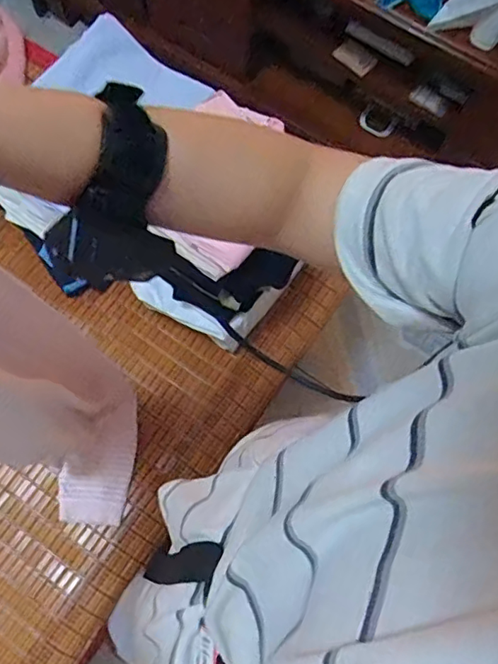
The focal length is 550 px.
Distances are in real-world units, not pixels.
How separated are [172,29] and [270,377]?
3.976ft

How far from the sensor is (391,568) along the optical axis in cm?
23.0

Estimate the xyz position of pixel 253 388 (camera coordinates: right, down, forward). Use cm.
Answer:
(0.5, 10.0, 92.6)

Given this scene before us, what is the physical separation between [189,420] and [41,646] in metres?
0.40

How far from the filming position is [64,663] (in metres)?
0.76

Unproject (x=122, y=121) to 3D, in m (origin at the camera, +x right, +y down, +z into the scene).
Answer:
(-0.067, -0.108, 0.290)

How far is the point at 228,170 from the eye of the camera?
34.2cm

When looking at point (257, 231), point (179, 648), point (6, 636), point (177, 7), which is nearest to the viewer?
point (257, 231)

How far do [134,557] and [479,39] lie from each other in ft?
3.69

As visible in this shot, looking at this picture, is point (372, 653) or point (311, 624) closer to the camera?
point (372, 653)

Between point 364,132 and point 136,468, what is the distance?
1258 millimetres

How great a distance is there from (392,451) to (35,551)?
726 millimetres

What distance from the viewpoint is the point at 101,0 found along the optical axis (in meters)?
1.71

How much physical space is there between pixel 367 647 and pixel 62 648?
0.73 metres

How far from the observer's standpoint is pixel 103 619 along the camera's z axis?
2.573ft

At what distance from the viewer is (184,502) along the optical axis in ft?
1.77

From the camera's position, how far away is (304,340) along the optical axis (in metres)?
0.96

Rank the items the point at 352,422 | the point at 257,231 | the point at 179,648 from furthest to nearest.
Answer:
1. the point at 179,648
2. the point at 257,231
3. the point at 352,422

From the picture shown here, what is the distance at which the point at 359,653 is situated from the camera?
207mm

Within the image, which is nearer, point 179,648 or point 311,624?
point 311,624

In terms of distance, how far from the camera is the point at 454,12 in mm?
1098

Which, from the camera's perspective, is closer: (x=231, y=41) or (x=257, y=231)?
(x=257, y=231)

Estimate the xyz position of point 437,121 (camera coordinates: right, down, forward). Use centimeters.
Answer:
(46.7, -52.0, 145.1)
